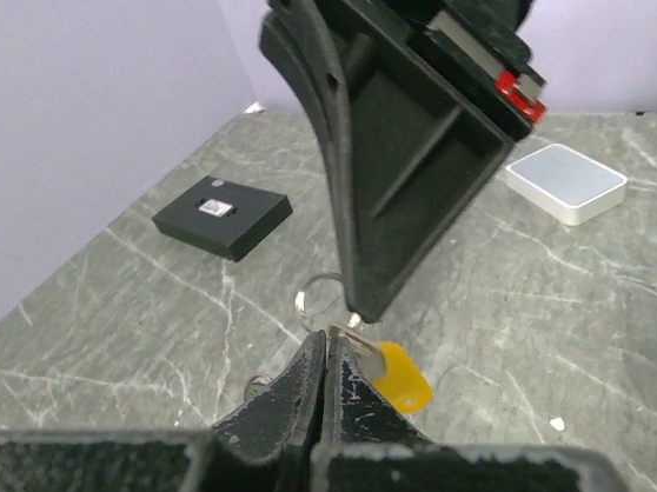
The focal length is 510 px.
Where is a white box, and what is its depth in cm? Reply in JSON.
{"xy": [566, 181], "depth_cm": 50.4}
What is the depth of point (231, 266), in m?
0.576
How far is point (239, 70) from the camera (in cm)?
88.4
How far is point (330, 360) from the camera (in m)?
0.120
